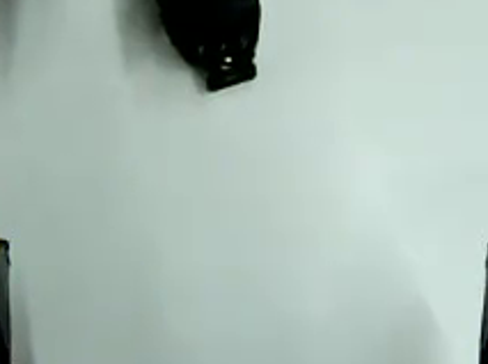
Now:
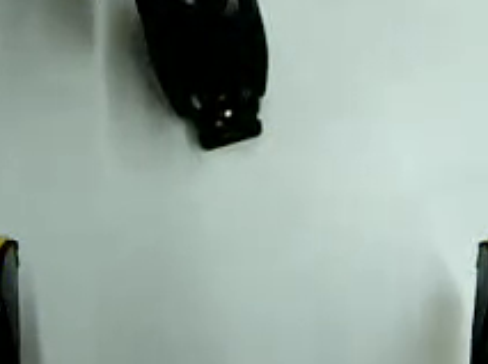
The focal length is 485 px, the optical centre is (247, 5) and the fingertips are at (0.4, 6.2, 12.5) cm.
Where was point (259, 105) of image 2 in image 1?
[254, 54]
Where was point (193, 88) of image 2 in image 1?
[199, 40]
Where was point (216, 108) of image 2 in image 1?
[219, 56]
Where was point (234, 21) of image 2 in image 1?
out of view
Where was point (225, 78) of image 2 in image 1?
[226, 30]
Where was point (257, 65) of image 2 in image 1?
[252, 20]
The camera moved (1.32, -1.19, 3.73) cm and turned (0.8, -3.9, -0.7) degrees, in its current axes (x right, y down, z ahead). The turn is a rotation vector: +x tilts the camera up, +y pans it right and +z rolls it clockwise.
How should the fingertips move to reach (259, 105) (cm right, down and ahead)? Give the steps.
Match in image 1: (254, 54)
Lens distortion: small
With the camera's turn undone = (254, 54) rotated by (-0.8, 3.9, 0.7) degrees = (286, 61)
Parallax in y = 61 - 105 = -44 px
Pixels from centre = 61 - 5 = 56 px
Depth = (focal length × move down - pixels from centre × move ahead) / parallax = (485 × (-1.19) - 56 × 3.73) / (-44) = (-577.15 - 208.88) / (-44) = -786.03 / (-44) = 17.9 cm
Right of the camera = (x - centre x) × depth / focal length = (259 - 247) × 17.9 / 485 = 0.4 cm
Down from the camera = (y - centre y) × depth / focal length = (105 - 5) × 17.9 / 485 = 3.7 cm
From the fingertips = (right, down, depth) - fingertips = (0.4, 3.7, 17.9) - (0.4, 6.2, 12.5) = (0.0, -2.5, 5.4) cm
Between the fingers? no
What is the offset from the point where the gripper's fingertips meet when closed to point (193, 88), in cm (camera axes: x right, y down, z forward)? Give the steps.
Match in image 1: (199, 40)
Lens distortion: small
With the camera's turn undone = (199, 40) rotated by (-0.8, 3.9, 0.7) degrees = (232, 46)
Parallax in y = 46 - 88 = -42 px
Pixels from centre = 46 - 5 = 41 px
Depth = (focal length × move down - pixels from centre × move ahead) / parallax = (485 × (-1.19) - 41 × 3.73) / (-42) = (-577.15 - 152.93) / (-42) = -730.08 / (-42) = 17.4 cm
Right of the camera = (x - centre x) × depth / focal length = (193 - 247) × 17.4 / 485 = -1.9 cm
Down from the camera = (y - centre y) × depth / focal length = (88 - 5) × 17.4 / 485 = 3.0 cm
From the fingertips = (right, down, depth) - fingertips = (-1.9, 3.0, 17.4) - (0.4, 6.2, 12.5) = (-2.3, -3.2, 4.9) cm
Between the fingers? no
